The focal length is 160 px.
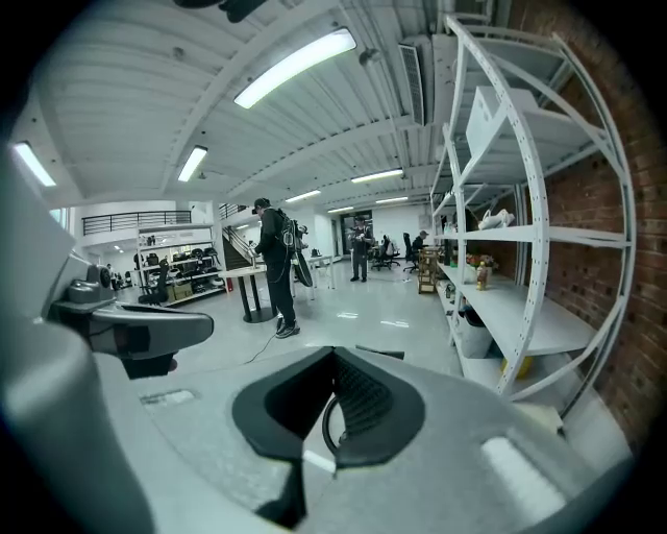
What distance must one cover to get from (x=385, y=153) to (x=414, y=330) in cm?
343.0

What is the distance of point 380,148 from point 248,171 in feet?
9.449

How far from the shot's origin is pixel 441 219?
9.018 feet

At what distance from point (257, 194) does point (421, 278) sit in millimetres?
4816

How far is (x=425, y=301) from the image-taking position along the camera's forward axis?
2243mm

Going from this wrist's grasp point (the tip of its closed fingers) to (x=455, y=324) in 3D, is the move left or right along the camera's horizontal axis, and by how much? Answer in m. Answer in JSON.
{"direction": "right", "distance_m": 1.007}

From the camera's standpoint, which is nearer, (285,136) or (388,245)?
(285,136)

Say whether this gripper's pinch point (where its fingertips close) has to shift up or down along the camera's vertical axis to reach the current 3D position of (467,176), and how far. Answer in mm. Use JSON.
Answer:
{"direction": "up", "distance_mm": 666}

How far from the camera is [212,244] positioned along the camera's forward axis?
3.565m

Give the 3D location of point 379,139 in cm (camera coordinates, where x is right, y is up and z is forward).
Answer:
(80.9, 242.0, 238.0)

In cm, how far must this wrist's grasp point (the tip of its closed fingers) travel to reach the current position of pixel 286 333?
177.8

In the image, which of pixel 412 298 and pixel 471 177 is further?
pixel 412 298

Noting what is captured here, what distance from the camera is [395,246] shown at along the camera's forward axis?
4804mm

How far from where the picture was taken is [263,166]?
2.863m

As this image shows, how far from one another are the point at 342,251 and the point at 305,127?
3534mm

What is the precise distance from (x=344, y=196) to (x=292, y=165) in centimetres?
228.5

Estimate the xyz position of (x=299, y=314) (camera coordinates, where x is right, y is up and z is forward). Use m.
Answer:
(-0.539, -0.659, 2.252)

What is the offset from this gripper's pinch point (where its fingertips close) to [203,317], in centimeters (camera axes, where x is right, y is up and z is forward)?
(-10.9, 1.1, 0.5)

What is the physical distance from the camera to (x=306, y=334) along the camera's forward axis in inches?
67.44

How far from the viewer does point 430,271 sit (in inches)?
106.46

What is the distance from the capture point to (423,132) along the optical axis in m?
2.075

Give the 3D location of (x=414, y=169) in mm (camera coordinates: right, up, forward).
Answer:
(2035, 2618, 3467)

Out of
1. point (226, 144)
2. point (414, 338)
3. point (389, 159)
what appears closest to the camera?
point (414, 338)

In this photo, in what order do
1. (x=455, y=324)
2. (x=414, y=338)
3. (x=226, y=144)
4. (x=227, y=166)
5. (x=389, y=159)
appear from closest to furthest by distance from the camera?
1. (x=455, y=324)
2. (x=414, y=338)
3. (x=226, y=144)
4. (x=227, y=166)
5. (x=389, y=159)

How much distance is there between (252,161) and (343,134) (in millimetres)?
1833

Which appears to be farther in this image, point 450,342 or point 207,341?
point 207,341

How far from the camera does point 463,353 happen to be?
83.3 cm
